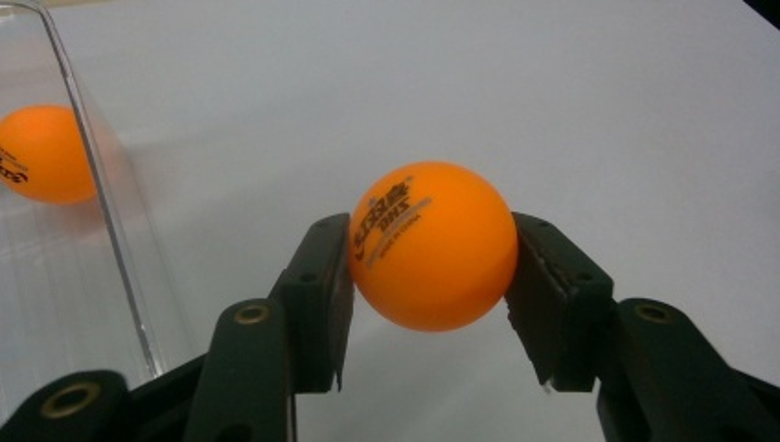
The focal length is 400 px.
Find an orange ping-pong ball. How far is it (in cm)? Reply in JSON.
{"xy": [433, 249], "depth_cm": 7.6}
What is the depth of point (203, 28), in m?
0.25
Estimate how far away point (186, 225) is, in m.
0.19
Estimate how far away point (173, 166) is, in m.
0.20
